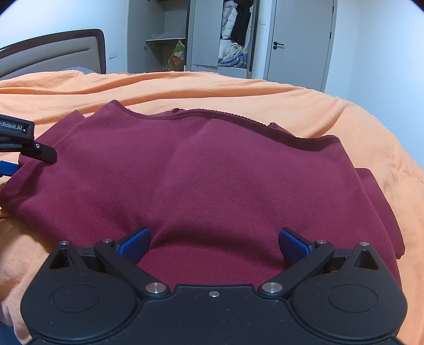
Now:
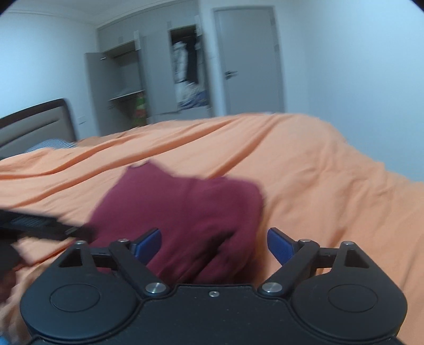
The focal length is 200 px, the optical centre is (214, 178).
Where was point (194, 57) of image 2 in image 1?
[245, 19]
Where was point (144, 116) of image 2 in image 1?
[179, 63]
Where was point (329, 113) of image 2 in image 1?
hidden
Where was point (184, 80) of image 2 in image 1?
[228, 38]
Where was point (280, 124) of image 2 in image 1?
[347, 109]
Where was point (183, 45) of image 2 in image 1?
[235, 5]
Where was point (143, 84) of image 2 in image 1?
[186, 32]
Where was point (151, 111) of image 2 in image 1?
[187, 60]
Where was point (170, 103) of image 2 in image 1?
[209, 57]
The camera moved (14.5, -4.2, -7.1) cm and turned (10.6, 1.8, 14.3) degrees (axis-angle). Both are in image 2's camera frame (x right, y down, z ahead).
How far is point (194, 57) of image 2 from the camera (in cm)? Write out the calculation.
Match in image 1: (245, 19)
Lens distortion: too large to triangulate
Depth by eye ≈ 261.6 cm
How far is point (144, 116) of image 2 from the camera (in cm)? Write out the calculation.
Match in image 1: (179, 63)
Lens distortion: too large to triangulate
Depth by eye ≈ 296.2 cm
